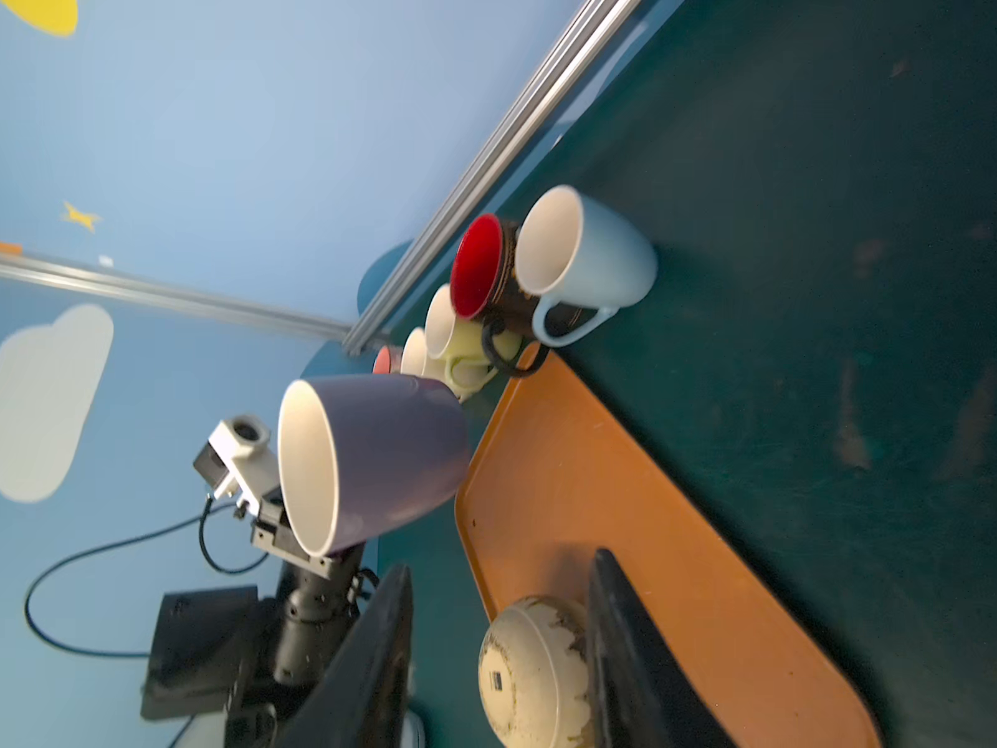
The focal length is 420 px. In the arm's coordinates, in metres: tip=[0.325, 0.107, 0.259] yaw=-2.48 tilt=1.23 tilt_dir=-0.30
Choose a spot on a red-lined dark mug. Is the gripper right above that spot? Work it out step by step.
Red-lined dark mug: at (488, 297)
Going straight down, the gripper lands at: (887, 553)
Gap right in the image ≈ -0.192 m
Gap up in the image ≈ 0.199 m
Image right, in the arm's axes = (cos(yaw), sin(yaw)) = (cos(-2.48), sin(-2.48)) = (-0.789, -0.614)
Image up, in the arm's axes = (-sin(yaw), cos(yaw)) = (0.614, -0.789)
Move = gap right × image right + gap up × image up = -0.192 × (-0.789, -0.614) + 0.199 × (0.614, -0.789) = (0.274, -0.039) m
Target = tip + move = (0.325, 0.107) + (0.274, -0.039) = (0.599, 0.068) m
Length of the move = √(0.274² + (-0.039)²) = 0.277 m
Lined up (within 0.02 m)? 0.277 ≥ 0.02, so no
